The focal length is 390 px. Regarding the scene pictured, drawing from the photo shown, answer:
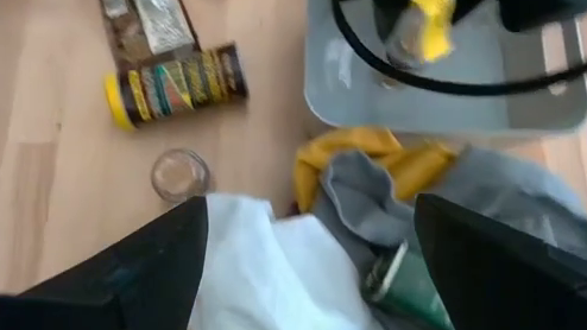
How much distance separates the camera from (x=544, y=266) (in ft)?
0.22

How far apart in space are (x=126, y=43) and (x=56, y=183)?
0.456ft

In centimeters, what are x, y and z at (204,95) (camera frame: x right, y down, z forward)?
(-7.0, -5.5, 29.9)

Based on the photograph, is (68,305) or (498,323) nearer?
(68,305)

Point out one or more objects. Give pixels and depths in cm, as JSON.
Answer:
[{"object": "green tin", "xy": [403, 281], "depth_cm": 18.6}, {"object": "white cloth", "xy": [272, 275], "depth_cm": 19.0}, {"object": "small pot", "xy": [180, 172], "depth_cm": 26.9}, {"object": "yellow-capped jar", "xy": [177, 87], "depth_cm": 29.3}]

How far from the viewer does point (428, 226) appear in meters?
0.10

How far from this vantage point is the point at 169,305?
3.11 inches

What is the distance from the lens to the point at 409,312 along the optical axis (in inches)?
7.20

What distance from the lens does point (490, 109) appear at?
0.35 meters

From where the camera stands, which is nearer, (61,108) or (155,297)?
(155,297)

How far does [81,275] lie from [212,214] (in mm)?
162

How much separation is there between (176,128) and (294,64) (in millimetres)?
121

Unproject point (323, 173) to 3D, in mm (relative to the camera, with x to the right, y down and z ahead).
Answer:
(18, 5, 233)

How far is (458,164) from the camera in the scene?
0.23 metres

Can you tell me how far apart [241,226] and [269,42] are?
210mm

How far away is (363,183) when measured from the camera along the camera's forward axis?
0.23 meters

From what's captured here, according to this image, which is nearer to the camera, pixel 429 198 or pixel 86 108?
pixel 429 198

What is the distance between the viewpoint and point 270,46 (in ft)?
1.16
